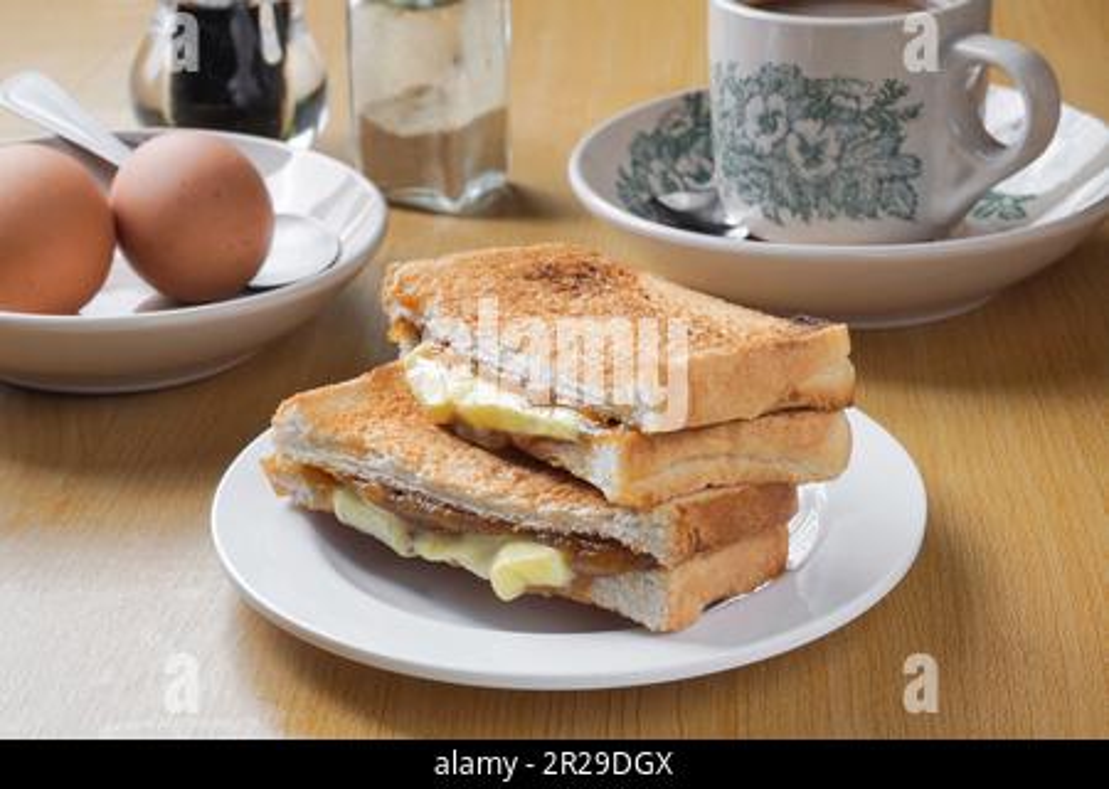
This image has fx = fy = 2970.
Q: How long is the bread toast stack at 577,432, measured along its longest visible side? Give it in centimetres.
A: 13.7 centimeters
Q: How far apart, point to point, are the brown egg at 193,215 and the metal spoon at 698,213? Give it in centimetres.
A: 16.6 centimeters
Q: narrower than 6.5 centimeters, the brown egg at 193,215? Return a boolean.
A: true
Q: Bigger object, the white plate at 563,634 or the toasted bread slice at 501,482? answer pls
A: the white plate
